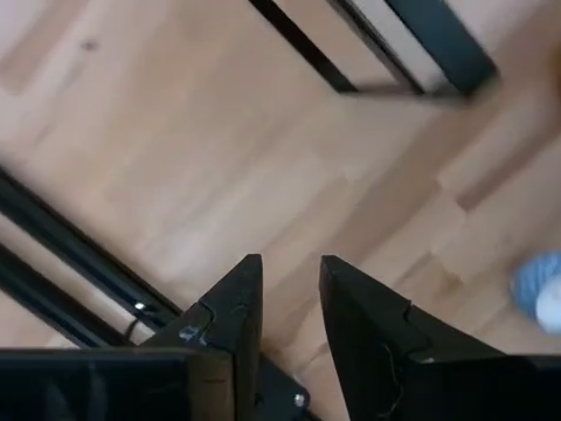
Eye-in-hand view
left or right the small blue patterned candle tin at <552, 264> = Right
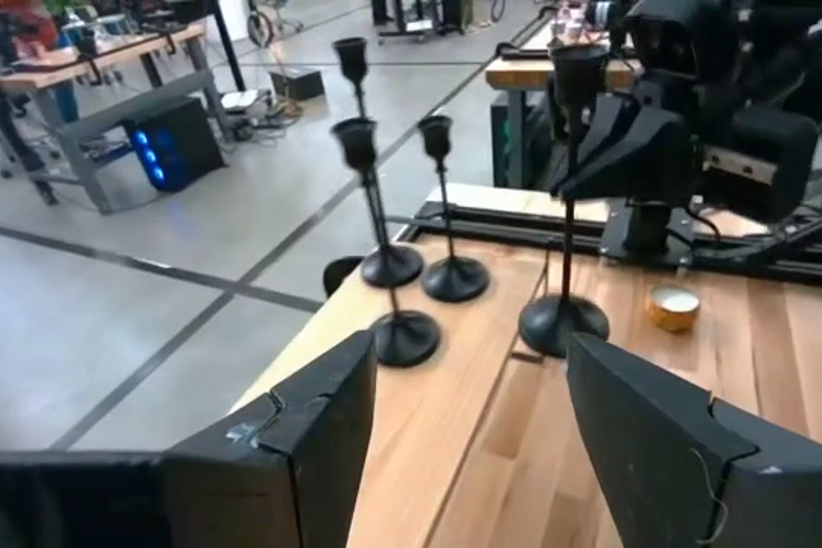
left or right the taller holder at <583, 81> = Right
